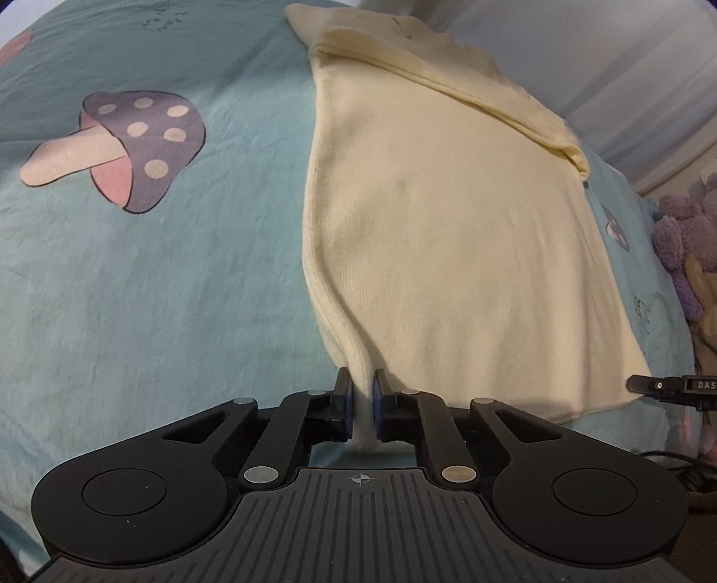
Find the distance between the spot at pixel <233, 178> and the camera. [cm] 19.2cm
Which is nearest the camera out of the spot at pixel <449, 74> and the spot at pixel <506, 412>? the spot at pixel <506, 412>
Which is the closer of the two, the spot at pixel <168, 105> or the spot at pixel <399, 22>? the spot at pixel <168, 105>
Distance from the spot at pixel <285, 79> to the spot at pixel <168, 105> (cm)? 10.8cm
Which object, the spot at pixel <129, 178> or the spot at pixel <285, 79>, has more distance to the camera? the spot at pixel <285, 79>
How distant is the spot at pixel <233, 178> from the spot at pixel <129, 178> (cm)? 6.9cm
